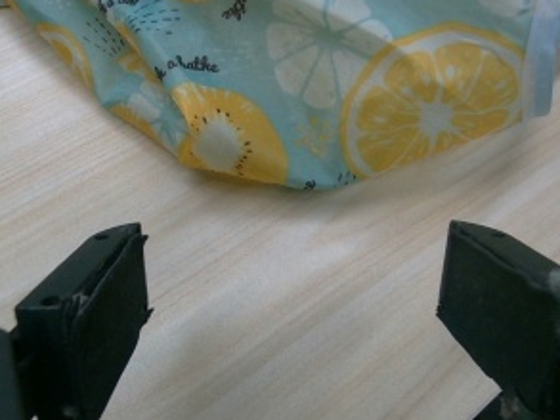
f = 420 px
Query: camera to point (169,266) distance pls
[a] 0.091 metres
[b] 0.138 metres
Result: [b] 0.138 metres
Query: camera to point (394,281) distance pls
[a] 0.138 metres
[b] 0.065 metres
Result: [a] 0.138 metres
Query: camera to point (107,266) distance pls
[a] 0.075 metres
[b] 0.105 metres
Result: [a] 0.075 metres
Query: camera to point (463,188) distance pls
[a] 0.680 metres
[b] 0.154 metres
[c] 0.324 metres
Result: [b] 0.154 metres
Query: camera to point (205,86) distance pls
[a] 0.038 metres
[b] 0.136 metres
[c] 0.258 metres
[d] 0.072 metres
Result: [b] 0.136 metres
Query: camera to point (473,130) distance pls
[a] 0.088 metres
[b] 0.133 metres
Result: [b] 0.133 metres
